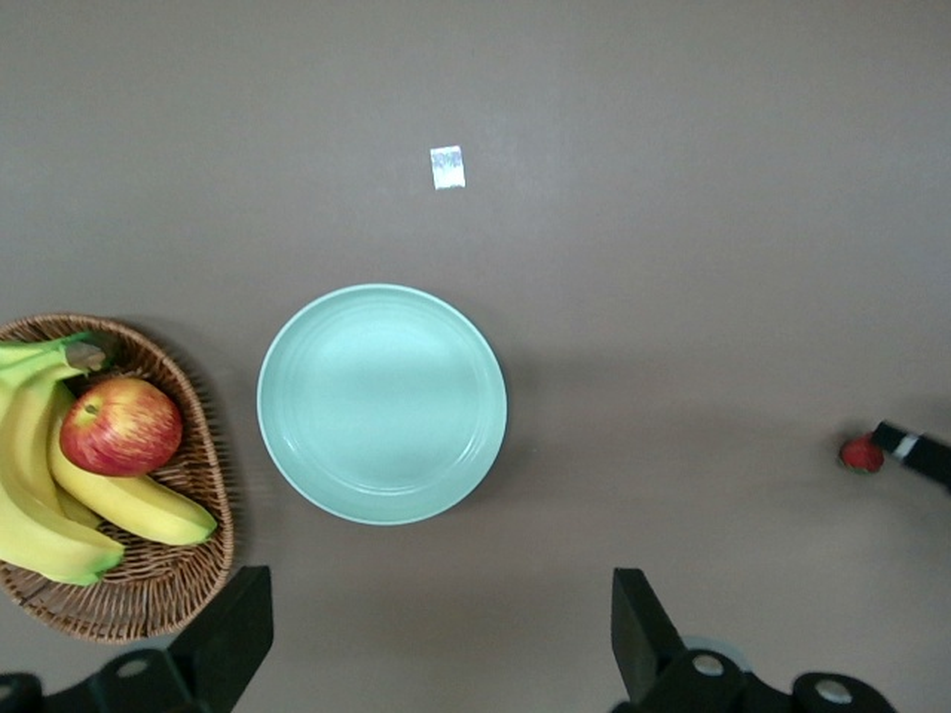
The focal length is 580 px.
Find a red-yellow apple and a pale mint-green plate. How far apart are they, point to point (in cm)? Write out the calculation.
Red-yellow apple: pixel (124, 424), depth ~ 40.7 cm
Pale mint-green plate: pixel (381, 386), depth ~ 47.9 cm
Difference in the image plane ~ 17.3 cm
Depth difference = 47.9 - 40.7 = 7.2 cm
Distance = sqrt(difference in the image plane**2 + depth difference**2) = sqrt(17.3**2 + 7.2**2) = 18.7 cm
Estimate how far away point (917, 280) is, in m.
0.471
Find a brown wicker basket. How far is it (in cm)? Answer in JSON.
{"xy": [159, 587], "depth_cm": 49.4}
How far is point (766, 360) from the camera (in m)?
0.481
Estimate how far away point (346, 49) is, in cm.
43.5
